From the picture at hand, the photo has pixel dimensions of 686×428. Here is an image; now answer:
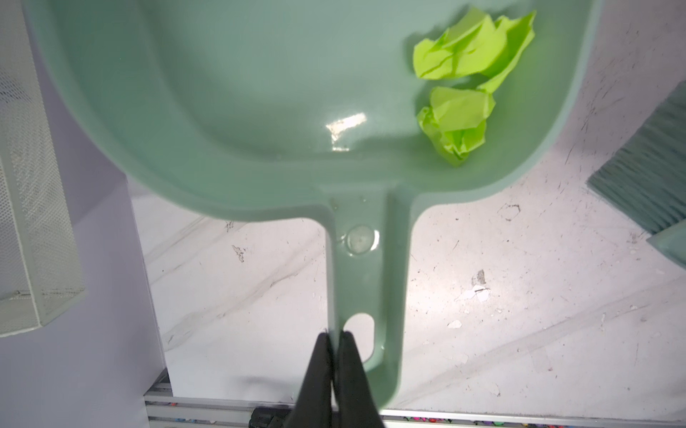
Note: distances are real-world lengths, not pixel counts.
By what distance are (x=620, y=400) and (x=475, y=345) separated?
0.180 metres

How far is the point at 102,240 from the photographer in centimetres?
38.4

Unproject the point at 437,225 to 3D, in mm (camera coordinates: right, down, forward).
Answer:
(132, 18, 314)

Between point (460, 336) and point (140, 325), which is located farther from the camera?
point (140, 325)

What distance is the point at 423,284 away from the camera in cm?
32.7

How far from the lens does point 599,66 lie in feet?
0.860

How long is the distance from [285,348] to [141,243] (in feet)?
0.941

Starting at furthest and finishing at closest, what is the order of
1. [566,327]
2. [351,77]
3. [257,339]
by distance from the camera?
[257,339]
[566,327]
[351,77]

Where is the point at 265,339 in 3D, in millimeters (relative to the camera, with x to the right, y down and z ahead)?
(-112, 190, 382)

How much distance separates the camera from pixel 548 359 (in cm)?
31.2

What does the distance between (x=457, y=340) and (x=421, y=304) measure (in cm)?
6.7

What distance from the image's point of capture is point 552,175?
284mm

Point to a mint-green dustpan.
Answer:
(260, 111)

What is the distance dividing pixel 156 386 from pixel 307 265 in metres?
0.396

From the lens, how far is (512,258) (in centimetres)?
30.3

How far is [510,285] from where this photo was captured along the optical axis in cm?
30.8

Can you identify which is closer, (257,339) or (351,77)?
(351,77)

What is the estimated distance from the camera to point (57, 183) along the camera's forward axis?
0.788 feet
